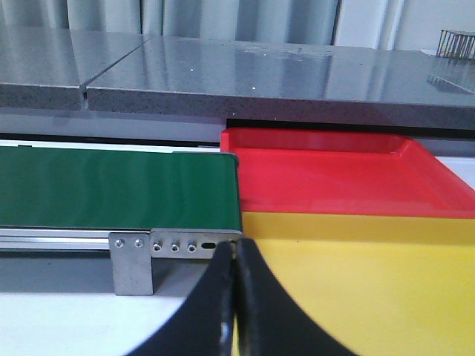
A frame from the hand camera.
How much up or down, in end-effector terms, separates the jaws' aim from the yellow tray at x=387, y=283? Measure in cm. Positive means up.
-15.8
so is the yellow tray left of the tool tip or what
No.
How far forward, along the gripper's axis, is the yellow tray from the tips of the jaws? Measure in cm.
19.9
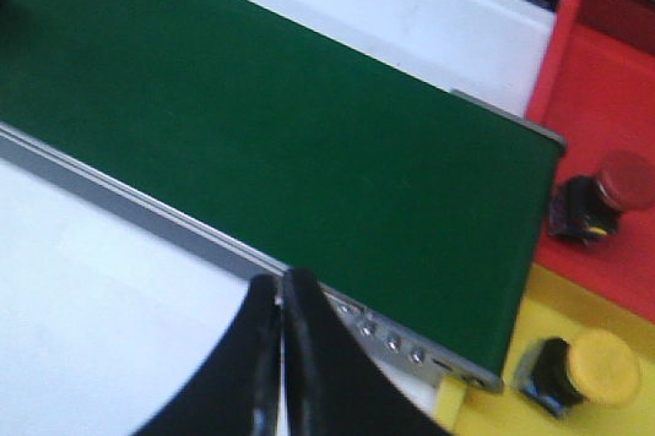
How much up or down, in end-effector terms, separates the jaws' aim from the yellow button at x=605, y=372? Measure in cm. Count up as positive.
-14.4
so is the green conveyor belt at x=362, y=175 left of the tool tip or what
No.
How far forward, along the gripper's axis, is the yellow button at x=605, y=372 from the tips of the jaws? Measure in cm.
15.7
